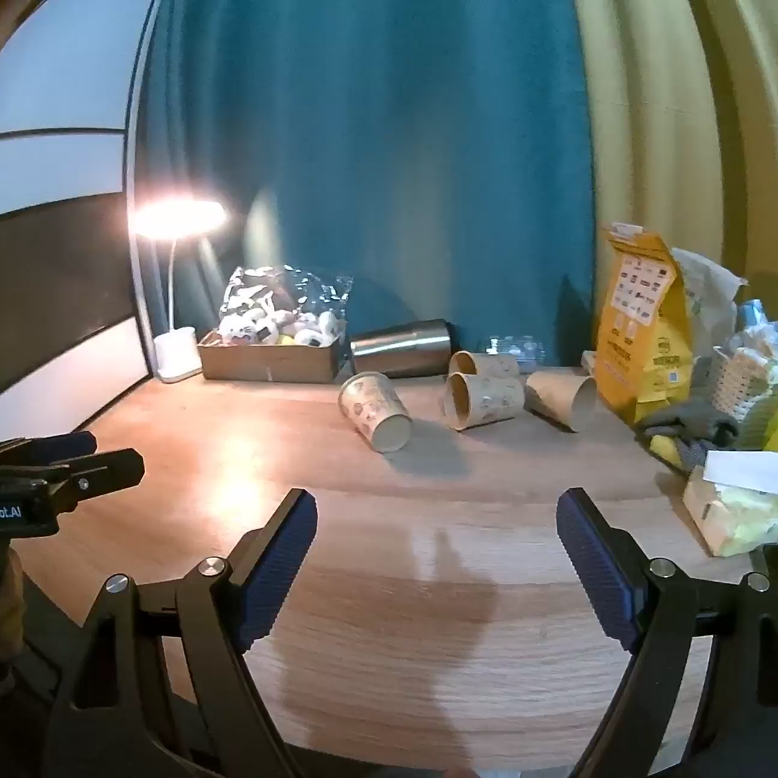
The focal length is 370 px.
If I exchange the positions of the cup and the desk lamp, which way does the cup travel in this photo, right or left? left
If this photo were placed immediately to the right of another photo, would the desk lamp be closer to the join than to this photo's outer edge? yes
